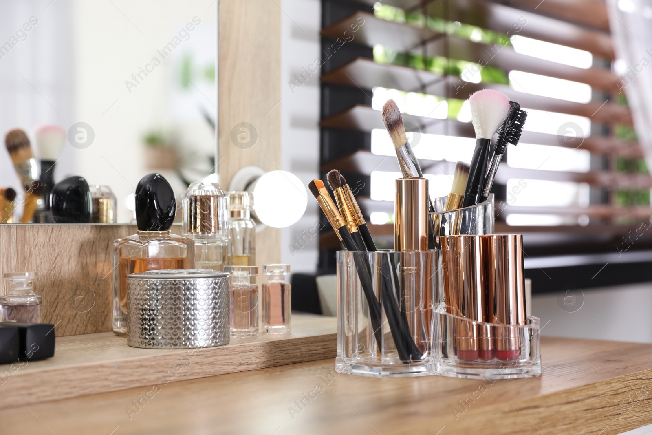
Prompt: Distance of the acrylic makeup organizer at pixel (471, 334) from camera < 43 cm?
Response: no

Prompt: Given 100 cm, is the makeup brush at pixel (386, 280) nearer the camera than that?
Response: yes

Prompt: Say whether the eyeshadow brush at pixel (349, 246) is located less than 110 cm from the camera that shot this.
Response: yes

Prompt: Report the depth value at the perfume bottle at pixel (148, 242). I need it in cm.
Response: 62.9 cm

